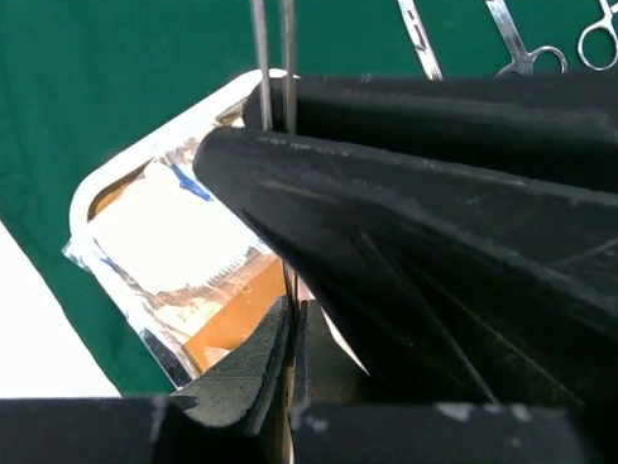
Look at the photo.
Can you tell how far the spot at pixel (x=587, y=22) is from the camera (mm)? 330
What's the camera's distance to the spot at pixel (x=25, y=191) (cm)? 33.0
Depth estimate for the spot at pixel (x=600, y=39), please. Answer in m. 0.332
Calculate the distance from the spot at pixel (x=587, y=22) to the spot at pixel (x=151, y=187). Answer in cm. 30.6
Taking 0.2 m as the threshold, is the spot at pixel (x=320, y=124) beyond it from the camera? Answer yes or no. No.
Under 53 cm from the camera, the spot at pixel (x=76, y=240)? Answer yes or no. Yes.
